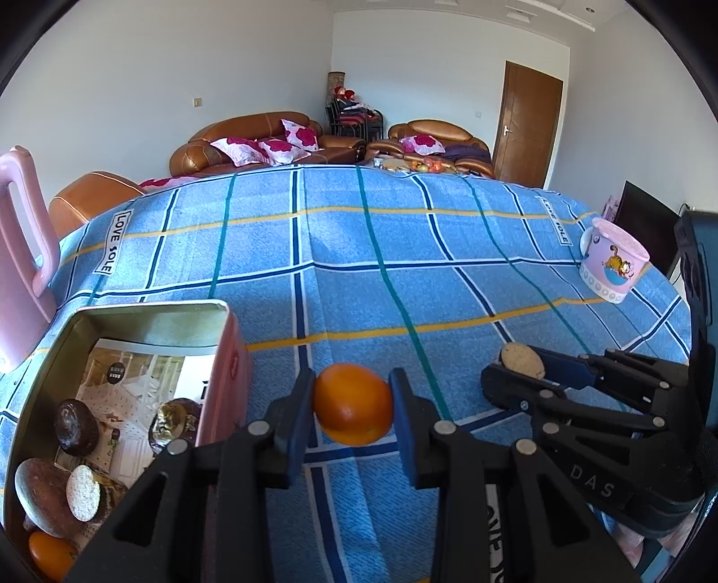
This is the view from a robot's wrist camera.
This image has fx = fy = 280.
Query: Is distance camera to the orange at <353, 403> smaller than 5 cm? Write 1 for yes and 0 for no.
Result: 0
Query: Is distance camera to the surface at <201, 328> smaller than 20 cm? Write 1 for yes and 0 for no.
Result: 1
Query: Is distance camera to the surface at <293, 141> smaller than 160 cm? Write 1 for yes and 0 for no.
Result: 0
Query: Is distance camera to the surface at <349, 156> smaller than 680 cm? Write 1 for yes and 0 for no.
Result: 1
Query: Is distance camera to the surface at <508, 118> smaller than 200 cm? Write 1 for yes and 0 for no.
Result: 0
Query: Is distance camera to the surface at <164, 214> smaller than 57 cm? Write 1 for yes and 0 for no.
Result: 1
